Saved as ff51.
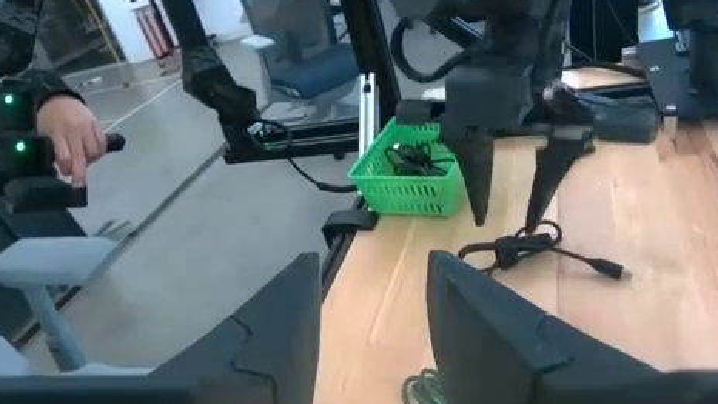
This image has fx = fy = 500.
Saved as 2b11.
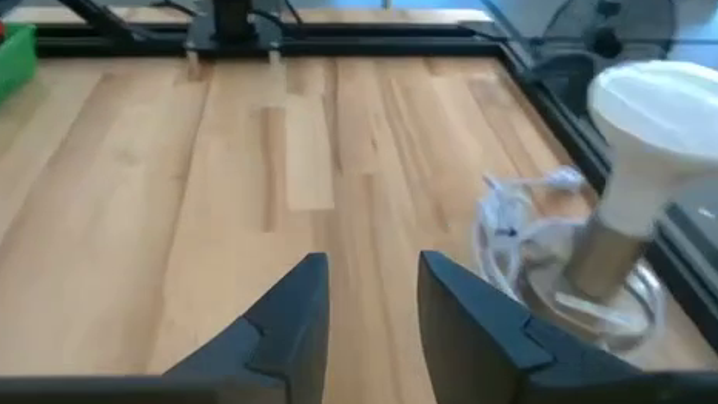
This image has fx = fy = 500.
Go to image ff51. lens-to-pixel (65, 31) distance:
4.6 m
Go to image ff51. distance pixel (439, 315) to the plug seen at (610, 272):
0.3 m
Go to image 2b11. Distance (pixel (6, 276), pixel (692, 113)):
0.5 m
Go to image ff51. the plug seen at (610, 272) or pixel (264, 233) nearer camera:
The plug seen at (610, 272)
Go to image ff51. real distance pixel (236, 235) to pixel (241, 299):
0.5 m
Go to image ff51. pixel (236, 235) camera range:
2.2 m
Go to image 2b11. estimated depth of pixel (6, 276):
0.4 m
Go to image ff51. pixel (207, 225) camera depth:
2.4 m
